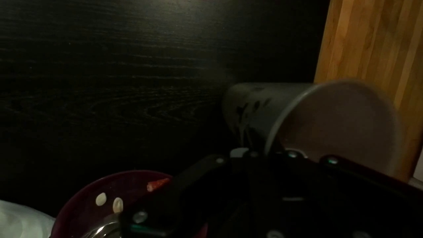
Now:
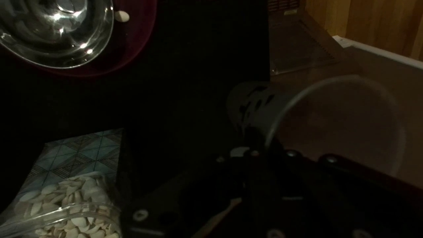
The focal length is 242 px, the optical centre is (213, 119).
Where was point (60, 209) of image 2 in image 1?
out of view
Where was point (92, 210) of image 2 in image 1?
out of view
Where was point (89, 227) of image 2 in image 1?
out of view
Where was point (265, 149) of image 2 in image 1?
on the gripper
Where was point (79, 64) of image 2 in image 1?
out of view
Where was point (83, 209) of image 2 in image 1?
out of view
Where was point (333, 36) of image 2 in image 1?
hidden
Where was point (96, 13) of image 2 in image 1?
out of view
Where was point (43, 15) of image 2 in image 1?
out of view
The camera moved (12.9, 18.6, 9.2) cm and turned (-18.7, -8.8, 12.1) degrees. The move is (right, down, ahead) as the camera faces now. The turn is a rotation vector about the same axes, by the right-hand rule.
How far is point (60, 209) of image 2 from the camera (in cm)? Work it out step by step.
Match in image 1: out of view, so can't triangulate
Depth by eye ≈ 22.2 cm
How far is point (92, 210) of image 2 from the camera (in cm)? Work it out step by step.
Match in image 1: out of view, so can't triangulate
Depth by eye ≈ 22.7 cm
